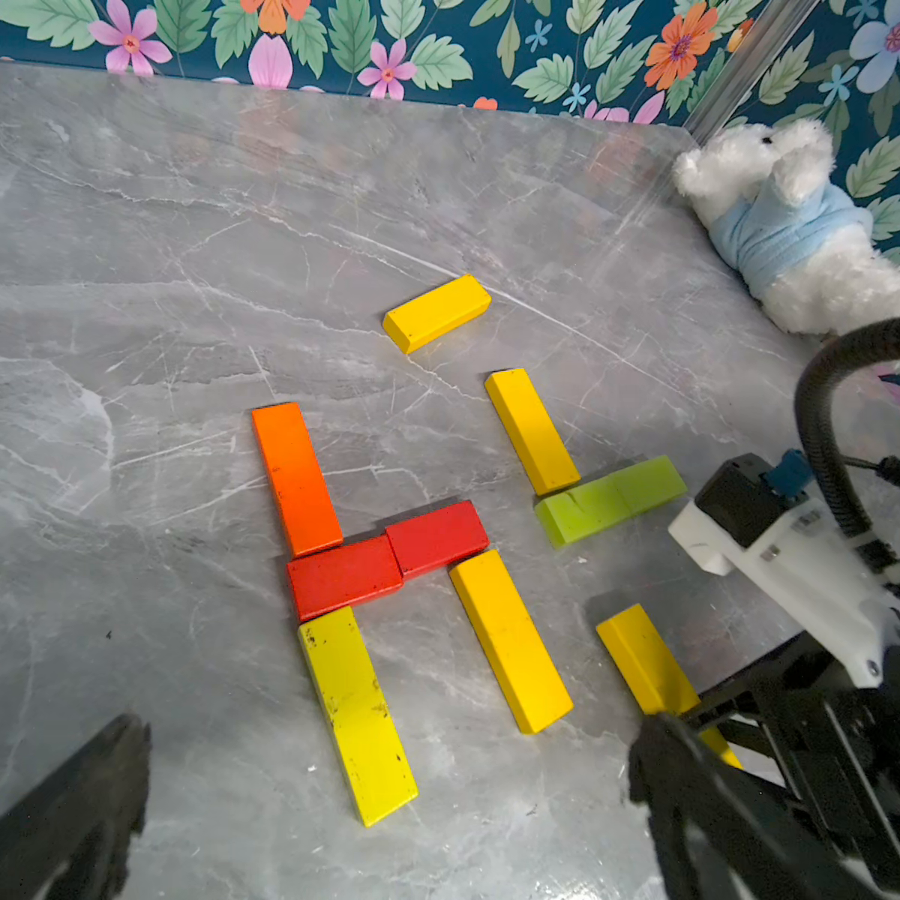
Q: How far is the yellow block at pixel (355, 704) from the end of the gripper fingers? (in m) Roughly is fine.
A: 0.17 metres away.
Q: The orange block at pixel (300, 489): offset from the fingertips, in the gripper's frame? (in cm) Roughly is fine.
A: It's 6 centimetres left, 6 centimetres down and 19 centimetres forward in the gripper's frame.
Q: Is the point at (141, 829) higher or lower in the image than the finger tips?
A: In the image, the point at (141, 829) appears lower than the finger tips.
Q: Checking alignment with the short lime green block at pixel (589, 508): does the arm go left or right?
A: Right, I think.
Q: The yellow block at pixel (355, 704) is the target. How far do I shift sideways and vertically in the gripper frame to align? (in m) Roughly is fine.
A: Move 0.02 metres left and 0.13 metres down.
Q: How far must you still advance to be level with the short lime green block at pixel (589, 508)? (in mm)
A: Around 223 millimetres to go.
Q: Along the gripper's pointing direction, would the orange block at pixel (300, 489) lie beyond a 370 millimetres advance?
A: no
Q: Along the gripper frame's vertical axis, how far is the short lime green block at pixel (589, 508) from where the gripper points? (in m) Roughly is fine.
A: Move 0.10 metres down.
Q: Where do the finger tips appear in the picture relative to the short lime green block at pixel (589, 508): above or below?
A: In the picture, the finger tips are below the short lime green block at pixel (589, 508).
